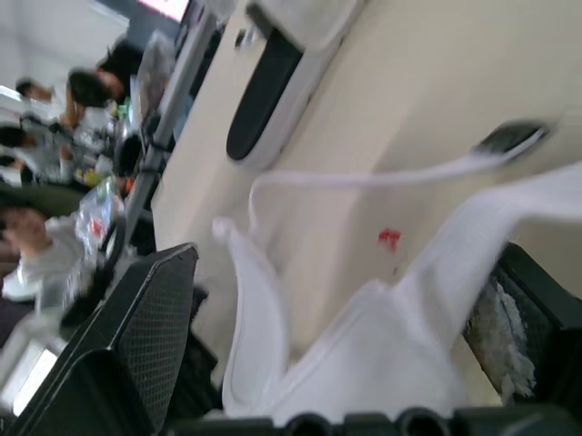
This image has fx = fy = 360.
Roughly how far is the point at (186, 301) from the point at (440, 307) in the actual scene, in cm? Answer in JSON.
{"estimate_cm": 6.3}
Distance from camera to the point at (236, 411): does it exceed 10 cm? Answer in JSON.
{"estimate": true}
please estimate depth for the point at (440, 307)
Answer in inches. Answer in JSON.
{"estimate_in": 3.1}
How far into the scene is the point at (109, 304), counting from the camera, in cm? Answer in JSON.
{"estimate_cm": 6.9}
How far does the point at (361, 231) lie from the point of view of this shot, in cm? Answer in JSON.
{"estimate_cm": 17.0}
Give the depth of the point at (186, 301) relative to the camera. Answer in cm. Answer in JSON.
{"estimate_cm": 9.4}
